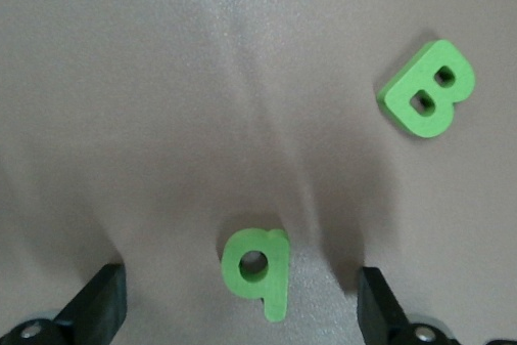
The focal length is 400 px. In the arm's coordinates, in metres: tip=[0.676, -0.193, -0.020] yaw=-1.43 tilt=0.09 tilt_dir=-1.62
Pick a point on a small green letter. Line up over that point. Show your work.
Small green letter: at (268, 284)
Where the gripper would land: (243, 285)
Error right in the picture ≈ 0.009 m
Error up in the picture ≈ 0.011 m
Picture right, in the arm's axes = (cos(yaw), sin(yaw)) = (cos(-1.43), sin(-1.43)) = (0.140, -0.990)
Picture up, in the arm's axes = (-sin(yaw), cos(yaw)) = (0.990, 0.140)
Move = error right · picture right + error up · picture up = 0.009 · (0.140, -0.990) + 0.011 · (0.990, 0.140) = (0.012, -0.007) m
New position = tip + move = (0.676, -0.193) + (0.012, -0.007) = (0.688, -0.200) m
Distance to move = √(0.012² + (-0.007)²) = 0.014 m
Already lined up (within 0.02 m)? 0.014 < 0.02, so yes
